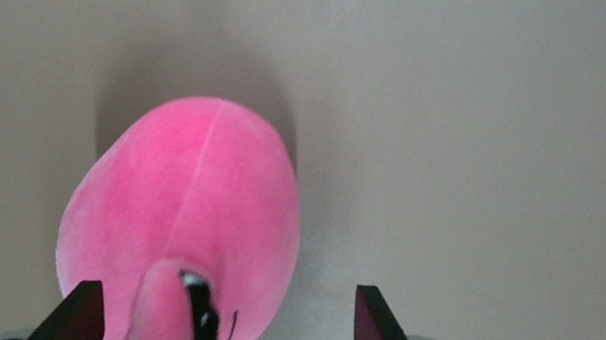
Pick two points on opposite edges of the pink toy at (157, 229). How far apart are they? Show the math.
Real size ≈ 12.6 cm
Endpoints: (95, 164), (259, 334)
Size in pixels = sqrt((259 - 95)^2 + (334 - 164)^2) = 236 px
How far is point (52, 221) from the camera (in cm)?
34.4
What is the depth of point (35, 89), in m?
0.315
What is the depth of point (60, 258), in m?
0.218
